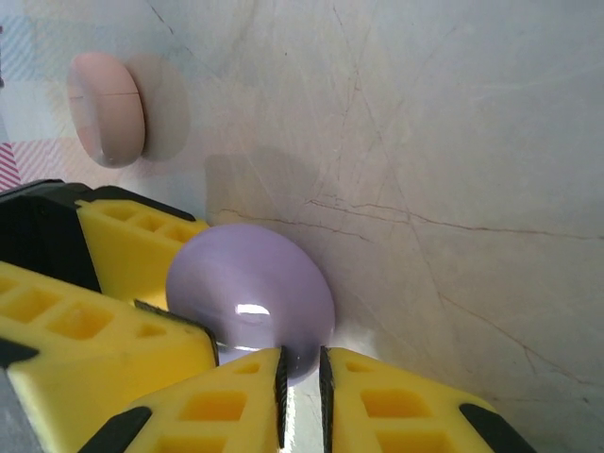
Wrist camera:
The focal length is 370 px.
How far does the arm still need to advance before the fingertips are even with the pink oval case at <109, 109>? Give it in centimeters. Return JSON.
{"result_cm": 8.5}
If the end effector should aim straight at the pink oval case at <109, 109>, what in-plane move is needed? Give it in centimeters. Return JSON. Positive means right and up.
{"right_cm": -7.7, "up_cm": 5.0}
